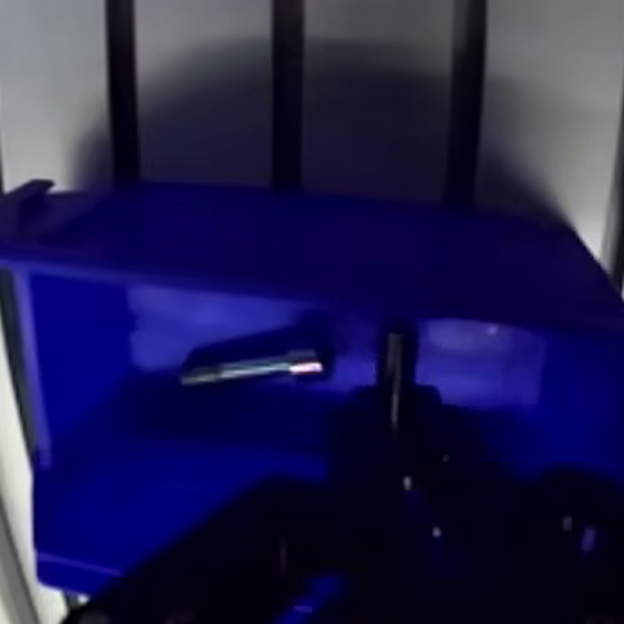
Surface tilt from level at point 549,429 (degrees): 87
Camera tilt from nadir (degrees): 25
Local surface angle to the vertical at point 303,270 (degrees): 0
